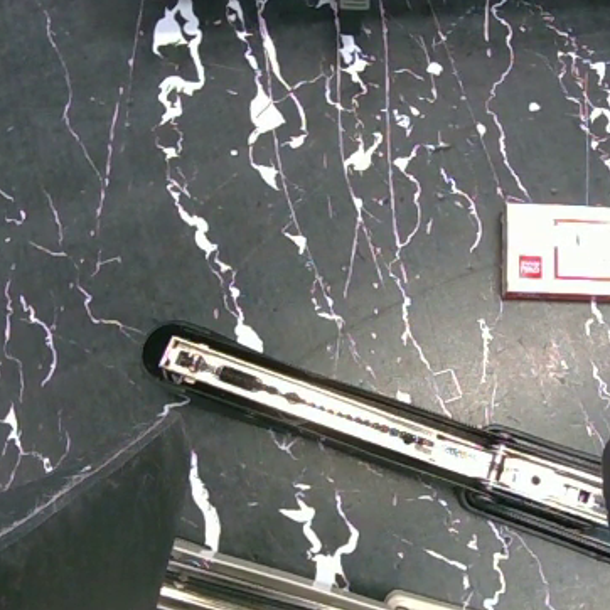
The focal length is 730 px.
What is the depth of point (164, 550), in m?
0.135
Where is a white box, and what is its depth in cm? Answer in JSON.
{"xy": [585, 251], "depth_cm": 30.7}
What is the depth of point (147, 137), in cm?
32.5
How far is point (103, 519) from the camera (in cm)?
10.8
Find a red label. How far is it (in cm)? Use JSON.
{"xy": [531, 263], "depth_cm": 30.6}
